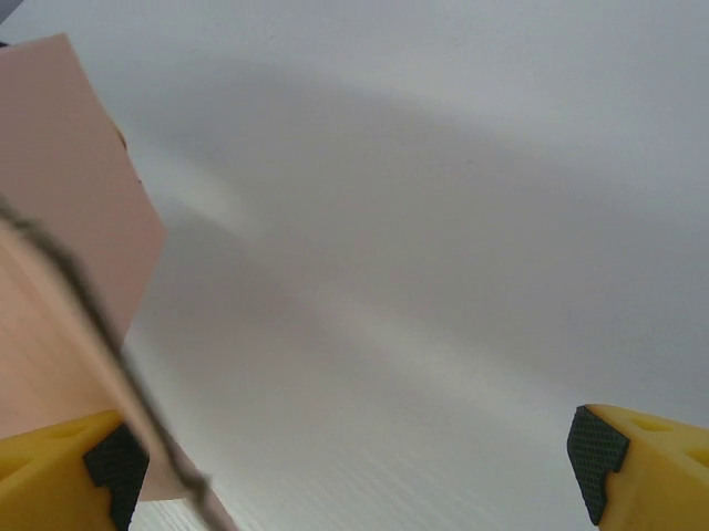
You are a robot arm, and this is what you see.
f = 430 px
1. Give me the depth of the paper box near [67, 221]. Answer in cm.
16.8
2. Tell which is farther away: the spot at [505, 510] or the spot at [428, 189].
spot at [428, 189]
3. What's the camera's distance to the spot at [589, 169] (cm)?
25.6
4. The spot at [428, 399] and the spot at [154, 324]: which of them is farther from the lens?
spot at [154, 324]
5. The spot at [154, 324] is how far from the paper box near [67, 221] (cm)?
14.5
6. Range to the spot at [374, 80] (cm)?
33.0
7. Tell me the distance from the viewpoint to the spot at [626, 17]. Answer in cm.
28.7
